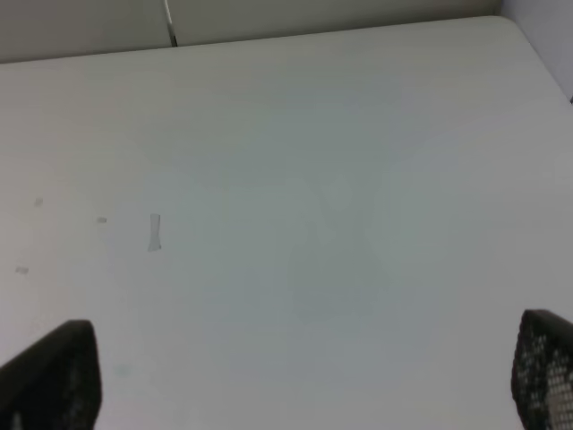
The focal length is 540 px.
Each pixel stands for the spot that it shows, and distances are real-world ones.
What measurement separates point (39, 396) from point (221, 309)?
33.6 centimetres

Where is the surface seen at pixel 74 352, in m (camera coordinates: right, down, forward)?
(-0.038, 0.024, 0.098)

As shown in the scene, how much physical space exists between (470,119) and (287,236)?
9.29 inches

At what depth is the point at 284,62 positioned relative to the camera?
0.630 meters

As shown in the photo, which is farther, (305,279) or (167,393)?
(305,279)

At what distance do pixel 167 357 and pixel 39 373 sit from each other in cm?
32.0

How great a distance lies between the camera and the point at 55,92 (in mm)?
602

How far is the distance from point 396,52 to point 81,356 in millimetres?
599

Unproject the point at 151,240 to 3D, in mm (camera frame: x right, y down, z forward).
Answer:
(-117, 21, 465)

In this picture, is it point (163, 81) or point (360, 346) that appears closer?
point (360, 346)

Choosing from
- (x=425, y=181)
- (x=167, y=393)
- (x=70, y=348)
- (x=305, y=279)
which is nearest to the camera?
(x=70, y=348)

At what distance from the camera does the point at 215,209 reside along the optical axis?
19.14 inches

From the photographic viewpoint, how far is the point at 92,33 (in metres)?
0.637

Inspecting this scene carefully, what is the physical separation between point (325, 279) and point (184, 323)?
0.374 ft

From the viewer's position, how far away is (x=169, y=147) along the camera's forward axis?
0.541 m

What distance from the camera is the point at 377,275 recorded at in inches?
17.14

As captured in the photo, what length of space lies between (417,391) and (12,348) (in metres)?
0.292

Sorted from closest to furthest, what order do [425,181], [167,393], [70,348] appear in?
[70,348] → [167,393] → [425,181]

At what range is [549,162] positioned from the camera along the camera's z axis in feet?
1.679

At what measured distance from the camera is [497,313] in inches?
16.14

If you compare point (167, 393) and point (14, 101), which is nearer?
point (167, 393)

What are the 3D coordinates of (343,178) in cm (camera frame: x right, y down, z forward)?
(5.0, -3.5, 50.6)

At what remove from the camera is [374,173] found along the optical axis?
50.9cm
